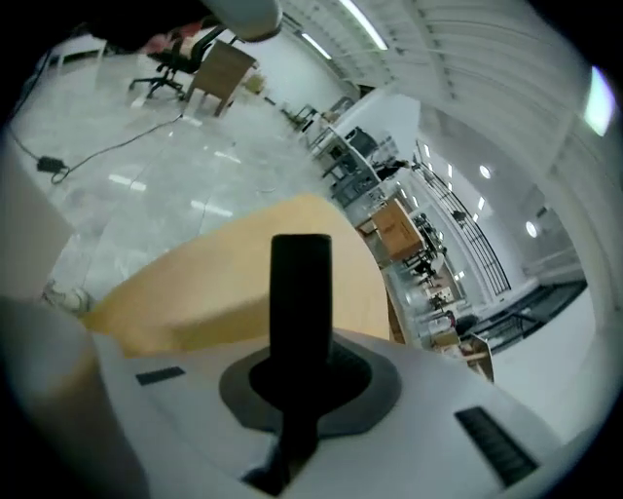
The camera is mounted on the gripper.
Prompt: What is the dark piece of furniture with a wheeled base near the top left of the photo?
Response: It is an office chair.

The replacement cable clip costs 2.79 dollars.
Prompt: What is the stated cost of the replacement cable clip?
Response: The replacement cable clip costs 2.79 dollars.

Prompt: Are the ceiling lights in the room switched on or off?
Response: The ceiling lights are switched on.

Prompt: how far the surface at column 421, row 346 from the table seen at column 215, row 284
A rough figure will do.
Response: 2.1 m

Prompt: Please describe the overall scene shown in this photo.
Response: The photo is a wide, fisheye view of a bright indoor workspace with a glossy pale floor and a white ceiling. A black upright part on a pale base stands in the foreground, with a yellowish-tan surface behind it. Furniture, boxes and assorted equipment are visible farther back in the room.

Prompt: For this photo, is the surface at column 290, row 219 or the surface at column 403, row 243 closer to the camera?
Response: The surface at column 290, row 219

